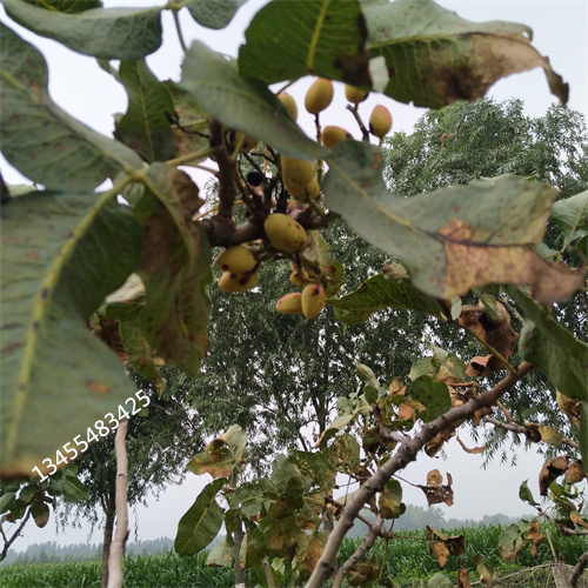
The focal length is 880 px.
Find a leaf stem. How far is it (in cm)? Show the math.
Pixel: (191, 156)
Edge pixels: (166, 165), (214, 149)
Size in pixels = √((214 - 166)² + (165 - 149)²) = 51 px
Physical size ≈ 2.0 cm
Distance = focal length × physical size / size in pixels = 880 × 2.0 / 51 = 34.5 cm
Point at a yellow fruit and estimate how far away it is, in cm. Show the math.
Pixel: (296, 176)
Edge pixels: (293, 158), (302, 202)
Size in pixels = √((302 - 293)² + (202 - 158)²) = 45 px
Physical size ≈ 2.0 cm
Distance = focal length × physical size / size in pixels = 880 × 2.0 / 45 = 39.1 cm
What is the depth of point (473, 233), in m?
0.323
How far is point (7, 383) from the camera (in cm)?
27.7
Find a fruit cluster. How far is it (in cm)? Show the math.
Pixel: (301, 200)
Edge pixels: (275, 306), (332, 82)
Size in pixels = √((332 - 275)² + (306 - 82)²) = 231 px
Physical size ≈ 10.4 cm
Distance = focal length × physical size / size in pixels = 880 × 10.4 / 231 = 39.6 cm
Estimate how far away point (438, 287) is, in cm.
31.4
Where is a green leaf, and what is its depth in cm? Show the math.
Pixel: (449, 226)
Edge pixels: (322, 184), (579, 278)
Size in pixels = √((579 - 322)² + (278 - 184)²) = 274 px
Physical size ≈ 10.1 cm
Distance = focal length × physical size / size in pixels = 880 × 10.1 / 274 = 32.4 cm
